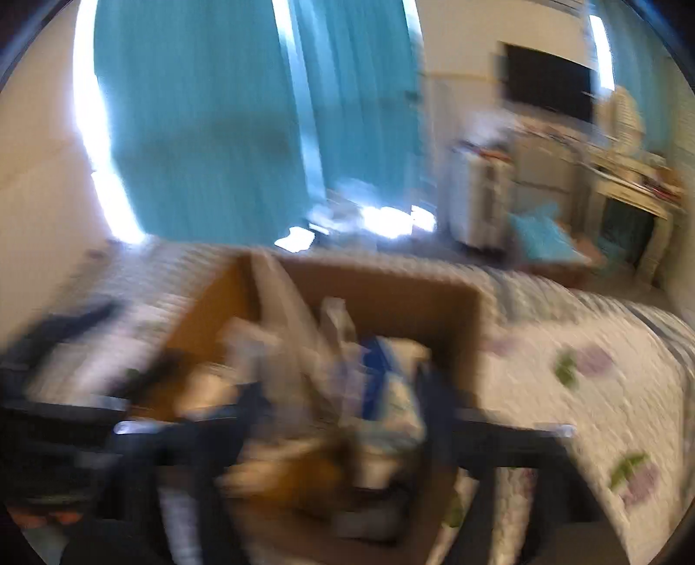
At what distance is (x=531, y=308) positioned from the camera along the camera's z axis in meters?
0.27

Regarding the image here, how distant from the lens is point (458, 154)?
1.45 meters

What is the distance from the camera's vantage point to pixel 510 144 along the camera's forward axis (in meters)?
1.11

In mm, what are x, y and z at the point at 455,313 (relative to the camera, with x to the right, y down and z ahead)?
(81, 16, 188)

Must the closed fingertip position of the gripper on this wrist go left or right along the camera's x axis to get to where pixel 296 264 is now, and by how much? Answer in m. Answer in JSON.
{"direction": "left", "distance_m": 0.041}

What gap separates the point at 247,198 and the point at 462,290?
1.50 m

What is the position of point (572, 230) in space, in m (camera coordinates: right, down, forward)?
(1.440, -0.395, 1.222)

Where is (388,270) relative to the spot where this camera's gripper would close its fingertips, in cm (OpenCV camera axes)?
(2.9, -5.1, 5.9)

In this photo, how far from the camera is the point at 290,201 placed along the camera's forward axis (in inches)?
71.14

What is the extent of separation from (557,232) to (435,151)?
102.6cm

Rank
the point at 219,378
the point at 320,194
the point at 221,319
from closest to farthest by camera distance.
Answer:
the point at 219,378 < the point at 221,319 < the point at 320,194

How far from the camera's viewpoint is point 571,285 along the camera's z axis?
0.99m

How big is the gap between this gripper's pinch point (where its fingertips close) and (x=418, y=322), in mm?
97

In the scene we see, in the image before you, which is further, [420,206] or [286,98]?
[420,206]

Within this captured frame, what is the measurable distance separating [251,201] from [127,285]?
1.15m

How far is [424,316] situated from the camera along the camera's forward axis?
201 millimetres

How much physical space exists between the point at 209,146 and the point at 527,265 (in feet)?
5.40

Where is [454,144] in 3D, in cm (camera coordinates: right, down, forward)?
(73.5, -100.8, 152.6)

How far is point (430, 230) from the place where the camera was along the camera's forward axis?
192.1cm

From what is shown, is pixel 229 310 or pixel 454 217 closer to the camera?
pixel 229 310

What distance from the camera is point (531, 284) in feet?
0.99

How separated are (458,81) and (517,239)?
1119 mm

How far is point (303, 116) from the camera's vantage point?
169.3 centimetres

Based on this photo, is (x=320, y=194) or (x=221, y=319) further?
(x=320, y=194)

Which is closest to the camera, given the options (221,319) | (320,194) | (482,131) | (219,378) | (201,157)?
(219,378)

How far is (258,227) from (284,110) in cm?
87.7

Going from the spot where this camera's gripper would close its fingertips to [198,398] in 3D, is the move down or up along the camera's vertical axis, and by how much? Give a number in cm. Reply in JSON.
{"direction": "down", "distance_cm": 3.6}
